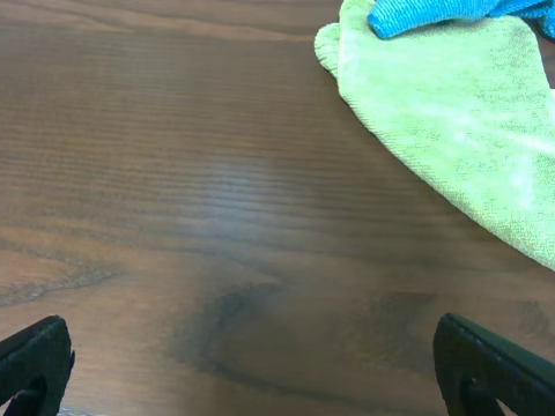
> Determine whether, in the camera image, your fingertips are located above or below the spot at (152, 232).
below
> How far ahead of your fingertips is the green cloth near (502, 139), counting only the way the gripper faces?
approx. 14.4 centimetres
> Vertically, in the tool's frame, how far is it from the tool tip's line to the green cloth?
1.7 centimetres up
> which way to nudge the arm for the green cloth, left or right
right
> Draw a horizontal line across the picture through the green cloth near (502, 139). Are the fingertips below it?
yes
